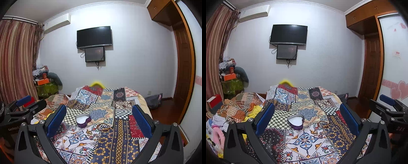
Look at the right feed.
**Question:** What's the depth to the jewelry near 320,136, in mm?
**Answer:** About 282 mm.

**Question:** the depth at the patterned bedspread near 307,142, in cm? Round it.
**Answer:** It's about 24 cm away.

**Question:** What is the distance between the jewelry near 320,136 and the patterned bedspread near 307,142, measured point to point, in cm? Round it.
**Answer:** Straight line: 7 cm.

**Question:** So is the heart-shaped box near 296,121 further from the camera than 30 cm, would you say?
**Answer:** yes

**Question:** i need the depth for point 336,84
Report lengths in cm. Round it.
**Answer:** The camera is 183 cm from point 336,84.

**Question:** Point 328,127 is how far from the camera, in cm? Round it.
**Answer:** Looks like 35 cm.

